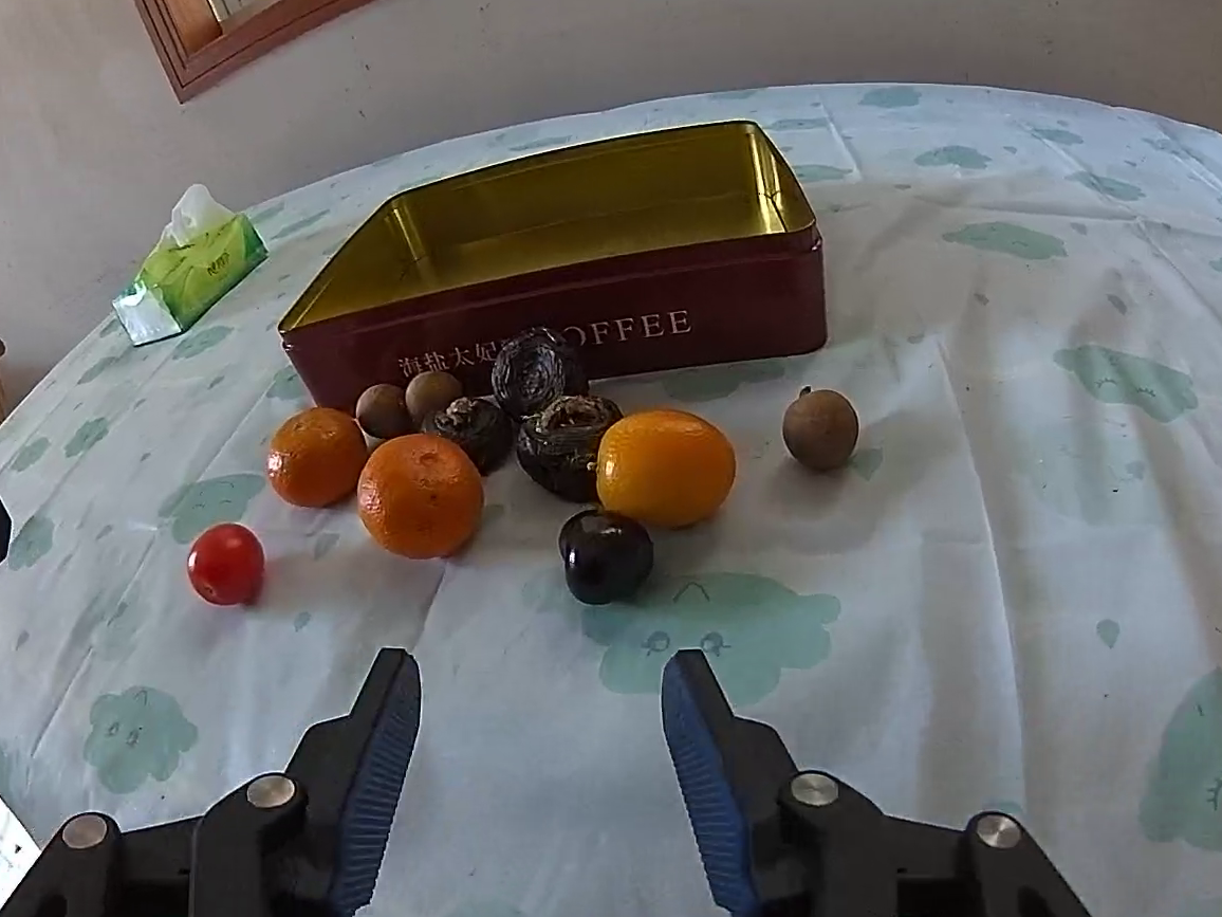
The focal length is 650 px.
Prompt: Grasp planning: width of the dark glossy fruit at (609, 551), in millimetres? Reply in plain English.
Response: The dark glossy fruit at (609, 551): about 25 millimetres.

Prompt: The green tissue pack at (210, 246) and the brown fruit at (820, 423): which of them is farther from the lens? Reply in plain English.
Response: The more distant is the green tissue pack.

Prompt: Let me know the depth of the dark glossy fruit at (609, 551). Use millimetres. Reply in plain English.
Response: 174 millimetres, roughly.

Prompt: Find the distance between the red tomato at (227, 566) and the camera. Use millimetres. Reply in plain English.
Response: It's roughly 218 millimetres from the lens.

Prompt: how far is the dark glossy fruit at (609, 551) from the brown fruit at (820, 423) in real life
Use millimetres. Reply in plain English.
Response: That's roughly 76 millimetres.

